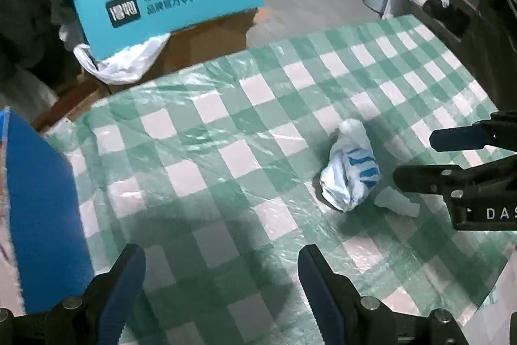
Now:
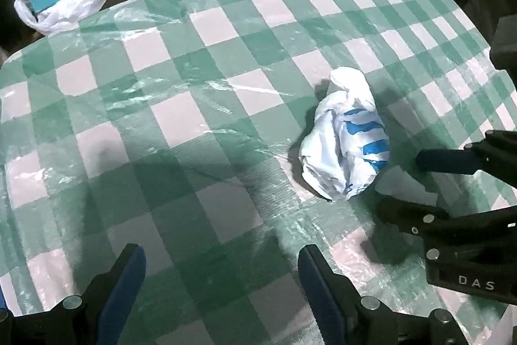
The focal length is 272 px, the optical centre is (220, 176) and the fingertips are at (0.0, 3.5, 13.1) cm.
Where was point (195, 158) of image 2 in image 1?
[251, 185]
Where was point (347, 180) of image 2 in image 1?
[351, 195]
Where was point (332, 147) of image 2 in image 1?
[340, 174]
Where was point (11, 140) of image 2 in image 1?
[111, 168]
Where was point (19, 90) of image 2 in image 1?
[112, 131]
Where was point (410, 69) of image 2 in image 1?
[403, 112]
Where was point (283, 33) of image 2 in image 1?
[306, 93]
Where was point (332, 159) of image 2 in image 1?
[341, 182]
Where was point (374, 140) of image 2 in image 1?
[368, 168]
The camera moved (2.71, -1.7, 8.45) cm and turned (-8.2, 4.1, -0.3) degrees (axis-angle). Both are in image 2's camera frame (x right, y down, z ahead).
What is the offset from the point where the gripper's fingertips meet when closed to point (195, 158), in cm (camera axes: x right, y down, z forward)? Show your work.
Match in image 1: (251, 185)
Lens distortion: small
Corrected for the turn = (251, 185) rotated by (8.2, -4.1, 0.3) degrees = (232, 146)
Parallax in x = 232 - 195 = 37 px
Pixels from centre = 232 - 220 = 12 px
Depth = (focal length * move right - pixels from centre * move ahead) / parallax = (272 * 2.71 - 12 * 8.45) / 37 = (737.12 - 101.4) / 37 = 635.72 / 37 = 17.2 cm
Right of the camera = (x - centre x) * depth / focal length = (195 - 220) * 17.2 / 272 = -1.6 cm
Down from the camera = (y - centre y) * depth / focal length = (158 - 176) * 17.2 / 272 = -1.1 cm
Offset = (right, down, depth) - fingertips = (-1.6, -1.1, 17.2) - (0.0, 3.5, 13.1) = (-1.6, -4.6, 4.1) cm
If I closed now, would that point be between the fingertips? no
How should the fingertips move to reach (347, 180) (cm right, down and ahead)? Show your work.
Match in image 1: (351, 195)
Lens distortion: too large to triangulate
Estimated depth ≈ 13.8 cm
Right of the camera ≈ 7.0 cm
Down from the camera ≈ 0.2 cm
Offset = (right, down, depth) - fingertips = (7.0, 0.2, 13.8) - (0.0, 3.5, 13.1) = (7.0, -3.3, 0.7) cm
If I closed now, would that point be between the fingertips? no
